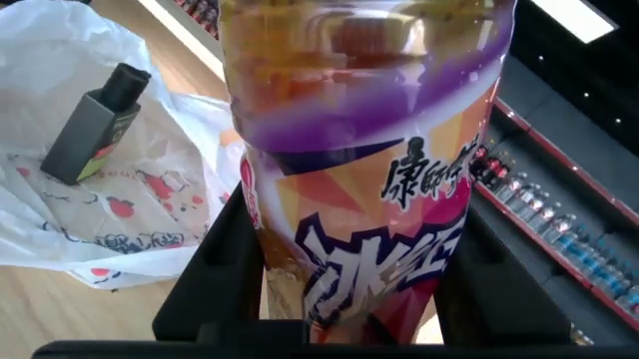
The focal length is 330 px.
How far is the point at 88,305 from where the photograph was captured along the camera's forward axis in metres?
0.262

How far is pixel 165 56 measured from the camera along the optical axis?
614mm

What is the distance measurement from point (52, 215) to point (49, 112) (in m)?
0.129

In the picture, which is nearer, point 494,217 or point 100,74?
point 100,74

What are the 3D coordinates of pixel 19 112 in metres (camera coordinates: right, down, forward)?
(-0.310, -0.070, 0.336)

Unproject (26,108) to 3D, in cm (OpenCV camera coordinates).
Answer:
(-30.6, -7.5, 34.0)

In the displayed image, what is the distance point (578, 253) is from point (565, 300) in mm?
356

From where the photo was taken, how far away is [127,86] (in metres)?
0.323

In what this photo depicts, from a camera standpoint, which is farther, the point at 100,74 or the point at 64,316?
the point at 100,74

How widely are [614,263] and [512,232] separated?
490 mm

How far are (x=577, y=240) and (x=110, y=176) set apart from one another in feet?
6.966

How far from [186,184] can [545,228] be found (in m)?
1.942

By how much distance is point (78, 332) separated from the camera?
244mm

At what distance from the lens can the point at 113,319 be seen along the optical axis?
26.7 cm

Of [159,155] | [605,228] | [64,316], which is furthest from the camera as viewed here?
[605,228]

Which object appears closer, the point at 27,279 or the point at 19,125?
the point at 27,279

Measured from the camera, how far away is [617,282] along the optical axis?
1684 mm

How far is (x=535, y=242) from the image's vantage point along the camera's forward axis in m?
1.812

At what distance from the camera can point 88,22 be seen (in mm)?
333

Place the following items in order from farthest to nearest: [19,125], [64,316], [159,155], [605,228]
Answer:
[605,228] → [159,155] → [19,125] → [64,316]

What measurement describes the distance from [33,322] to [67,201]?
133mm

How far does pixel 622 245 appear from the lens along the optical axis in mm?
1727

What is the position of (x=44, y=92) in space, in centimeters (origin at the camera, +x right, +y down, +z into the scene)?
(-29.1, -9.3, 34.4)
